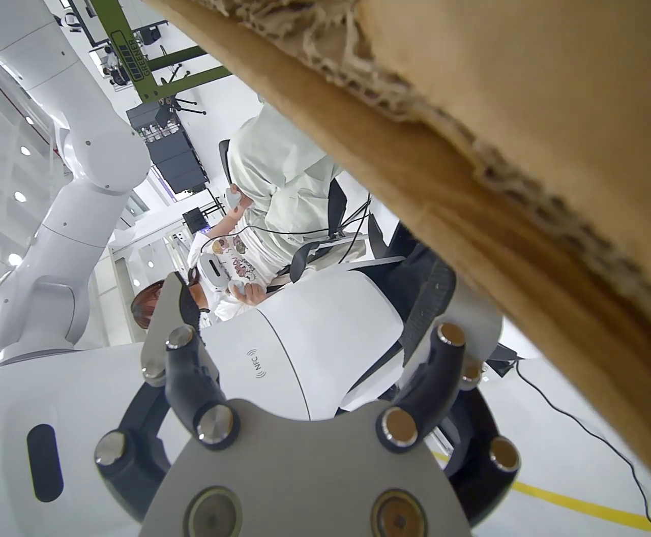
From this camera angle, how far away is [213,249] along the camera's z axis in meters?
0.948

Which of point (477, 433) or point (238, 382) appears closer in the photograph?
point (477, 433)

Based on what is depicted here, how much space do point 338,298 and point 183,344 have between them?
299 mm

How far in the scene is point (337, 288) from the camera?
0.373 meters

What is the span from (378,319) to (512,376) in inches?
59.27

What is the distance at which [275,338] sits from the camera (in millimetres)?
337

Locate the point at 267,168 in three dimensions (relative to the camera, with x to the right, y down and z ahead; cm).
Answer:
(-13.0, -23.7, 63.6)

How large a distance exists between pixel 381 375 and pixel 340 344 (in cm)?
8.8

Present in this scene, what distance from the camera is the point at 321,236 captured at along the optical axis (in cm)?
83.0

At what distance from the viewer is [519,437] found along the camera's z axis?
131.4 centimetres

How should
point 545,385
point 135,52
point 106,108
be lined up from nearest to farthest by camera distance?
point 106,108, point 135,52, point 545,385

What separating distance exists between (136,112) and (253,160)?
500.3 cm

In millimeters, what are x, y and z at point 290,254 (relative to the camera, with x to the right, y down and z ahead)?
(-94, -16, 854)

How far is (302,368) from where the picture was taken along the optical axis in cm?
31.9

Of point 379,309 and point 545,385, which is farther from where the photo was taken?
point 545,385

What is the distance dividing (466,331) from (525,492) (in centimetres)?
226.7

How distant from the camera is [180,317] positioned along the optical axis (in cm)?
9.1

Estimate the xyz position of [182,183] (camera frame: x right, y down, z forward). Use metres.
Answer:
(-2.751, -1.540, 4.930)

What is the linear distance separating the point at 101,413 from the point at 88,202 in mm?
308

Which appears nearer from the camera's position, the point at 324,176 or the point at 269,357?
the point at 269,357

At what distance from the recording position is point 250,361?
314 mm

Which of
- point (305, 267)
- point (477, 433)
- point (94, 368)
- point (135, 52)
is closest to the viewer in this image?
point (477, 433)

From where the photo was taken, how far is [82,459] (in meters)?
0.207
